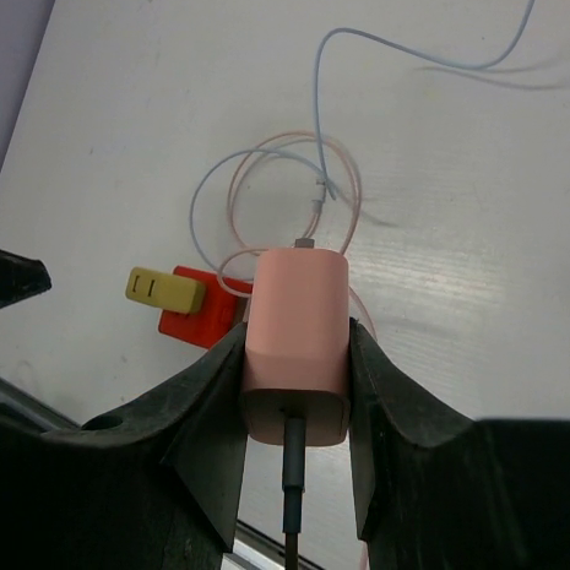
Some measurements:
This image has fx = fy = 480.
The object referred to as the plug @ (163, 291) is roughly 0.06 m long.
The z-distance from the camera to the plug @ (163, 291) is 0.35 m.
